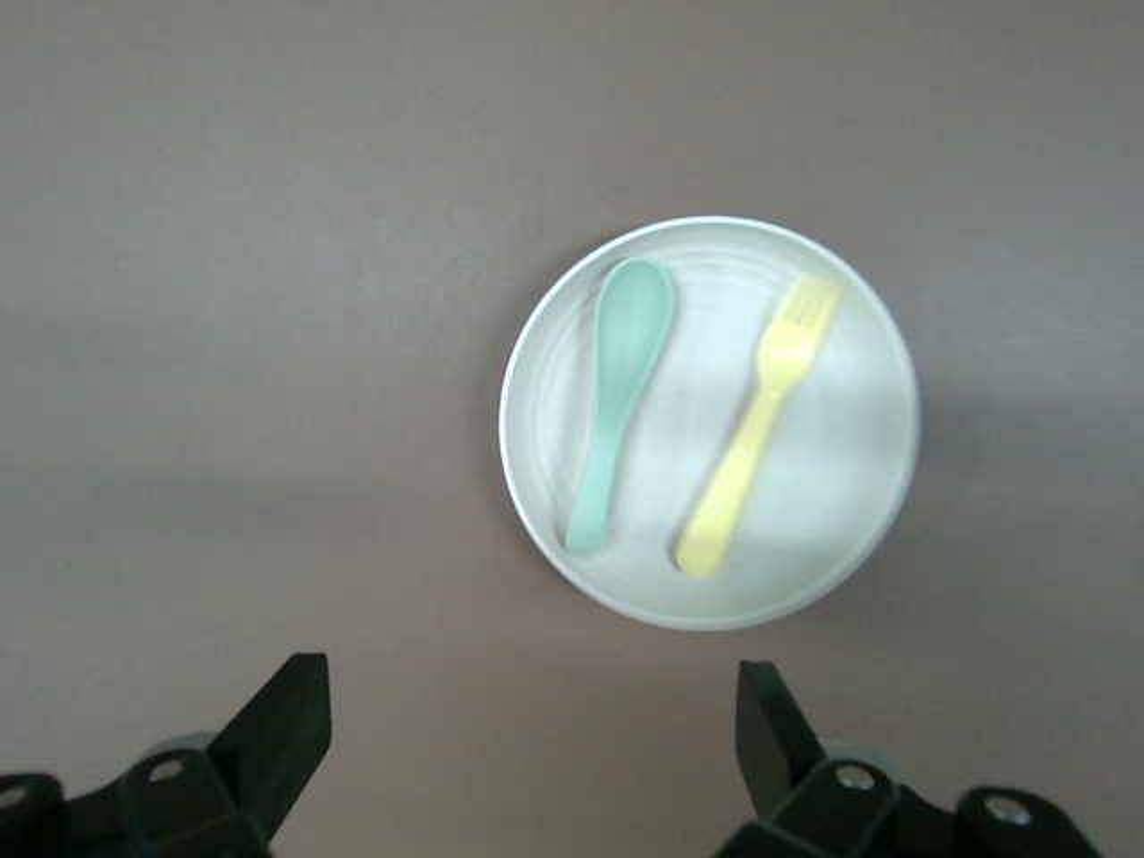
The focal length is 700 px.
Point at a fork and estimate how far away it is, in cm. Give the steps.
Location: (789, 347)
Opposite edges: (685, 573), (819, 278)
Span in the image = √((819 - 685)² + (573 - 278)²) = 324 px
Physical span ≈ 16.2 cm
Depth = focal length · physical span / span in the image = 700 · 16.2 / 324 = 35.0 cm
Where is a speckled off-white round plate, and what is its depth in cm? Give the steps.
Location: (835, 469)
Opposite edges: (499, 422), (917, 422)
Span in the image = 917 - 499 = 418 px
Physical span ≈ 20.7 cm
Depth = focal length · physical span / span in the image = 700 · 20.7 / 418 = 34.7 cm
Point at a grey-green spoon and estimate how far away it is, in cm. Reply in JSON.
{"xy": [637, 294], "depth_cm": 33.5}
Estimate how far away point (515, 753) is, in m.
0.38
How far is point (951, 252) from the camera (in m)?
0.34
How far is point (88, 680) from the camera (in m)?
0.38
